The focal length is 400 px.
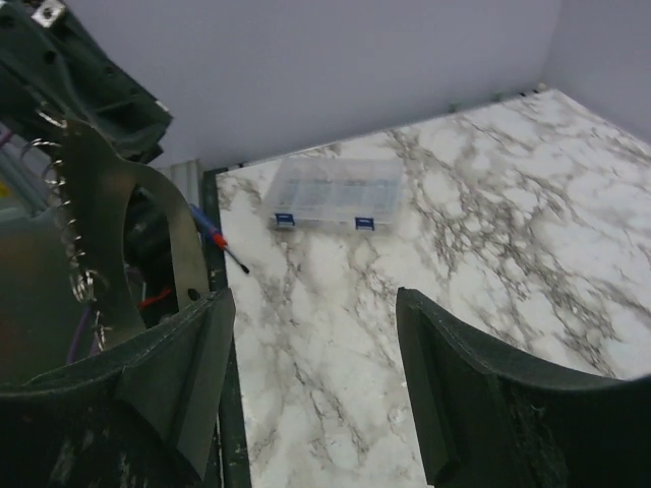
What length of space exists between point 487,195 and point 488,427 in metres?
0.604

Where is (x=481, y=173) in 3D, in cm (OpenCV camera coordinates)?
(25.2, -12.1, 65.4)

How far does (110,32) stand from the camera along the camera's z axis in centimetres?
60.2

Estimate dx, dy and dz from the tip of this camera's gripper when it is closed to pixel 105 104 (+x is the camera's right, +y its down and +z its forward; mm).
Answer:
(-128, -105, 87)

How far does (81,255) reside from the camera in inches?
7.63

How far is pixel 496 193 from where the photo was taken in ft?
2.019

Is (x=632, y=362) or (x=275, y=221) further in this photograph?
(x=275, y=221)

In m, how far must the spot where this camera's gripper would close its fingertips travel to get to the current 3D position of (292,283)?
0.399

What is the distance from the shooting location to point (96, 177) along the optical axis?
18.3 cm

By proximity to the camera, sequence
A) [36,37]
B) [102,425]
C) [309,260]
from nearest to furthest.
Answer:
[102,425]
[36,37]
[309,260]

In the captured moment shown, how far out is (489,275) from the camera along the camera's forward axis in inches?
20.23

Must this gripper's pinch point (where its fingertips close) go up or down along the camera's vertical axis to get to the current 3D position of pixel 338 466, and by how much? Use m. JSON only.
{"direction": "down", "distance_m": 0.193}

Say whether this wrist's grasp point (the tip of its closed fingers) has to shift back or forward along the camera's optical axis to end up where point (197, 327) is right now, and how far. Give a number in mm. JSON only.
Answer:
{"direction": "back", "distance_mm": 40}

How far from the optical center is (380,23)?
2.288 feet

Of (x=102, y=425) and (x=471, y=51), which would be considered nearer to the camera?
(x=102, y=425)

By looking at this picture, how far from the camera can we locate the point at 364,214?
56.1 cm

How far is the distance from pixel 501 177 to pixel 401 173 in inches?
6.41

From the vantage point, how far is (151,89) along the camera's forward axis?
67.3 cm

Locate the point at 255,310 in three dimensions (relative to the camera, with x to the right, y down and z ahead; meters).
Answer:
(-0.095, 0.083, 0.521)

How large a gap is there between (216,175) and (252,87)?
0.564 ft

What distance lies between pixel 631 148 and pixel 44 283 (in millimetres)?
961

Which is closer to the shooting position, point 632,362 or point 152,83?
point 632,362

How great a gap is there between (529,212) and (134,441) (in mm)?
609

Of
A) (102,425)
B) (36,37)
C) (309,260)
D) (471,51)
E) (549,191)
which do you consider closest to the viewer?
(102,425)

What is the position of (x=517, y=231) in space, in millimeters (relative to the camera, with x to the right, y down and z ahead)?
(266, -22, 559)

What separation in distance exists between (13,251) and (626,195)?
97.1cm

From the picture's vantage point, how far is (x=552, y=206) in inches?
22.91
